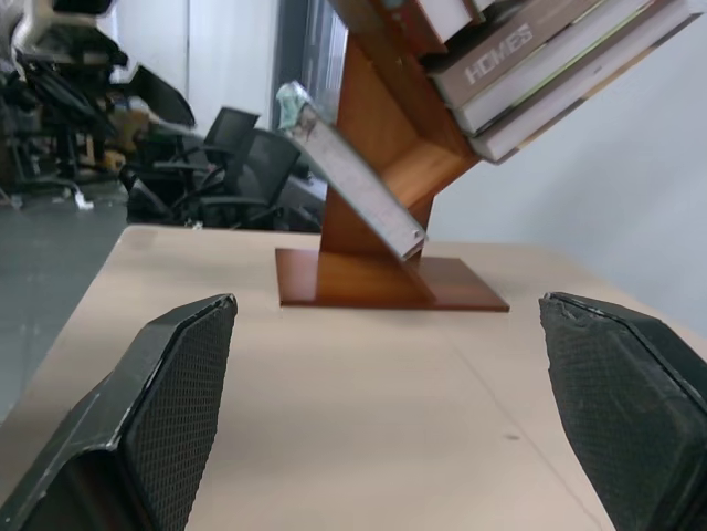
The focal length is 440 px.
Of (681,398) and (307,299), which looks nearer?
(681,398)

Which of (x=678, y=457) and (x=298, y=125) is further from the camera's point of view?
(x=298, y=125)

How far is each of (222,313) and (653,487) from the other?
8.2cm

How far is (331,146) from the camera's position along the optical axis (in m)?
0.38

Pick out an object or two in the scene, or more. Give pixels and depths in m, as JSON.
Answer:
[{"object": "book", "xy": [355, 166], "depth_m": 0.384}]

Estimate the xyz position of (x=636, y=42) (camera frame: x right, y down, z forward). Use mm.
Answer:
(273, -210, 407)

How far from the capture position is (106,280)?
50.5 centimetres

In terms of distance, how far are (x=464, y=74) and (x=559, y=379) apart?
380 millimetres

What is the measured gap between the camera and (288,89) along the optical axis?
0.44 metres

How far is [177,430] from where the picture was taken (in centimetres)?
6.9

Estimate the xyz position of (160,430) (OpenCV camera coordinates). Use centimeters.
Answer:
(-2.8, 2.5, 6.5)

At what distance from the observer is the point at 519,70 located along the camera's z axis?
1.353 ft

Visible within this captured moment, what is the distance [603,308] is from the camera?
0.270 ft

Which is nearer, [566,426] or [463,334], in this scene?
[566,426]

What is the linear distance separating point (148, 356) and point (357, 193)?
33.6cm

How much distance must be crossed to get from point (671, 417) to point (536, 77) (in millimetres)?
433

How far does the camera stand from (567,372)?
89 mm

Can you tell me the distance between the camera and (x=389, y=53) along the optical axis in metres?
0.47
